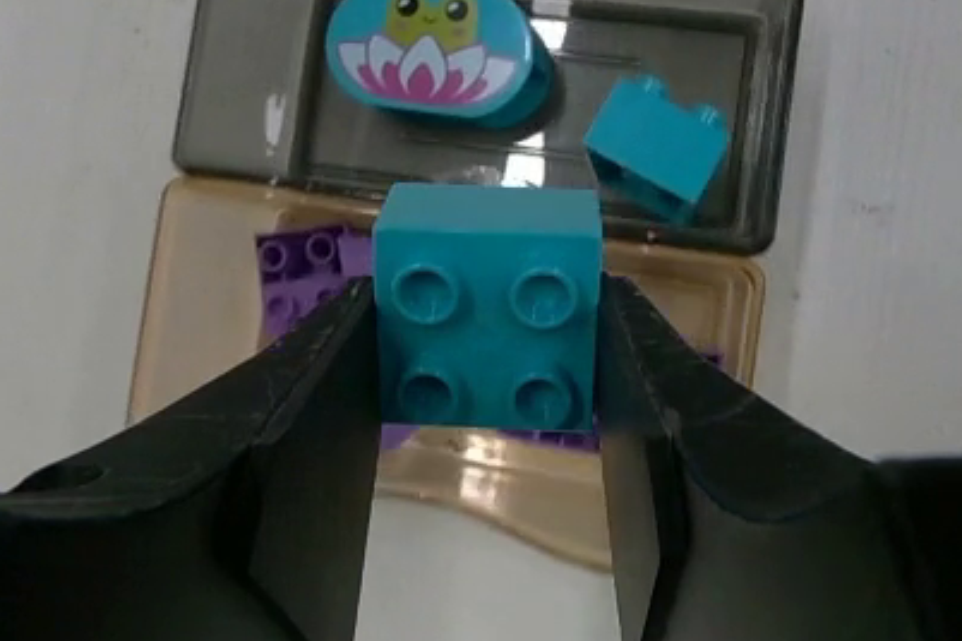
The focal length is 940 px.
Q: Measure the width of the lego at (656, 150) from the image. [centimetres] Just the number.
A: 3.1
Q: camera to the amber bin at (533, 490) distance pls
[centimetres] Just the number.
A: 29.4
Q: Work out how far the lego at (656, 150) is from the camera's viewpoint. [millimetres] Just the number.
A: 229
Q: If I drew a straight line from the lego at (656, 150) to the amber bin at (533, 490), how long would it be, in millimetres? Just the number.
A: 126
